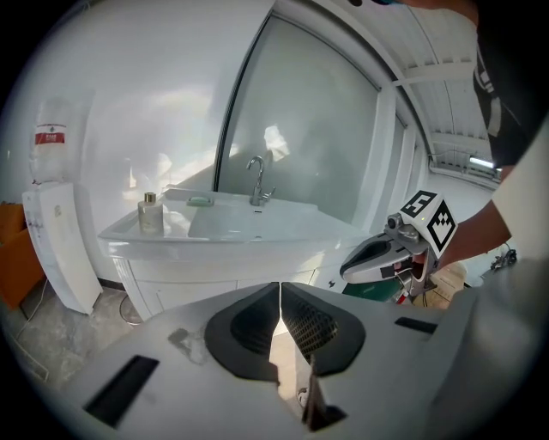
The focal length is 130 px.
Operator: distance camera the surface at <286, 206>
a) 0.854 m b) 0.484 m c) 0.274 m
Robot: a
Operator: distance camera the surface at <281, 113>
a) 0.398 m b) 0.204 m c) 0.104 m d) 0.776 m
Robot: d
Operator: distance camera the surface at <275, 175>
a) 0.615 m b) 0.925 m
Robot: b
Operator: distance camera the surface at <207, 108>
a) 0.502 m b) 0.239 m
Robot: a
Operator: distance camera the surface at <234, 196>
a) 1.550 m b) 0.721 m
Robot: b
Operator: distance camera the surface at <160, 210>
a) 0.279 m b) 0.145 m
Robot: a
